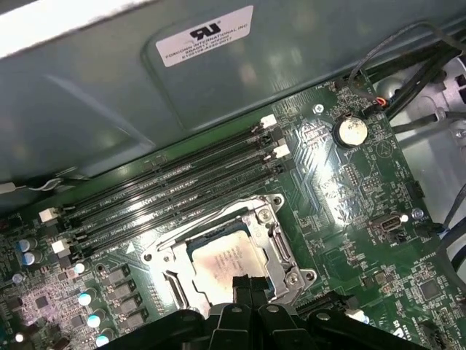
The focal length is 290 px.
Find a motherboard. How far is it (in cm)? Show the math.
Location: (298, 193)
Endpoints: (10, 214), (428, 214)
Span in pixels = 428 - 10 = 418 px
Real span ≈ 28.8 cm
Distance from the camera = focal length × real span / span in pixels = 290 × 28.8 / 418 = 20.0 cm
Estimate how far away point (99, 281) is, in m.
0.191
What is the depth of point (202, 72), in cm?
11.1
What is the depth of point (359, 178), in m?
0.202
